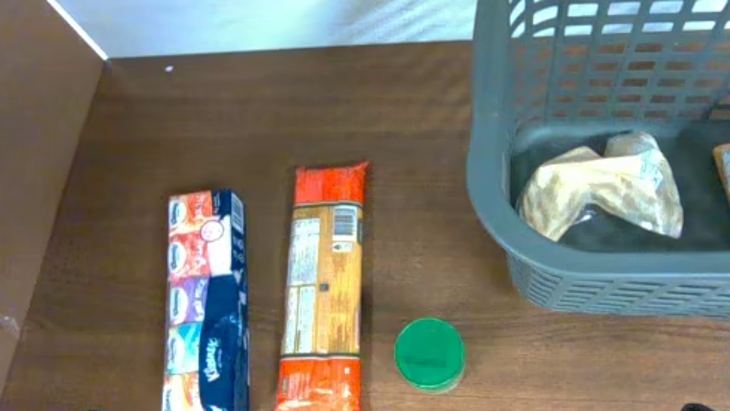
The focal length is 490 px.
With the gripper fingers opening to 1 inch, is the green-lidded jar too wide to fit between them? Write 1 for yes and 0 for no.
1
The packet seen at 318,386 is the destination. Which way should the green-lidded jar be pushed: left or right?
Left
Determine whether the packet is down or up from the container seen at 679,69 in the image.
Down
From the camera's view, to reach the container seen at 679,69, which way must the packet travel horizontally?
Right
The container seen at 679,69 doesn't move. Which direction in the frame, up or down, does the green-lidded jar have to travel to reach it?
Up
